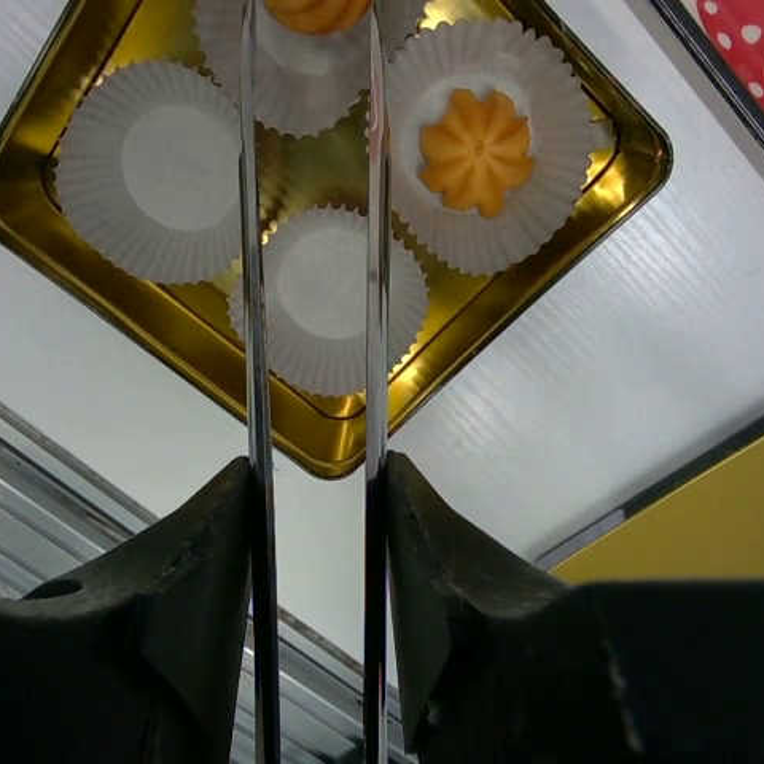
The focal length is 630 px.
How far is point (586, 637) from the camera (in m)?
0.03
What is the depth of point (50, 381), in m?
0.30
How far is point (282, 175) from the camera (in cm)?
23.8
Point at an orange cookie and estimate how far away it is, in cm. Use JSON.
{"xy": [476, 158], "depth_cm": 22.8}
